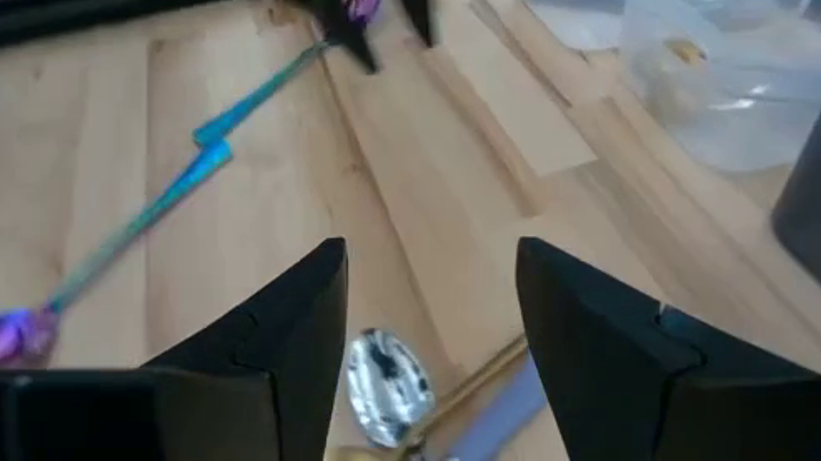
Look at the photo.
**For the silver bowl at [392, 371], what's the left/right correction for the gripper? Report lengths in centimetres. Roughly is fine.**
From here, 1 cm left.

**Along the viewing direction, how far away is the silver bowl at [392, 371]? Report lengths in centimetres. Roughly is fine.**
Approximately 24 cm.

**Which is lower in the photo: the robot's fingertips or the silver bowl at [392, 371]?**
The silver bowl at [392, 371] is lower in the photo.

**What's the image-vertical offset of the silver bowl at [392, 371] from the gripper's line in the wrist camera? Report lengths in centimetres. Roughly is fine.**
11 cm down.

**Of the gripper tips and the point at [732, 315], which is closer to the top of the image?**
The gripper tips are nearer the top of the image than the point at [732, 315].

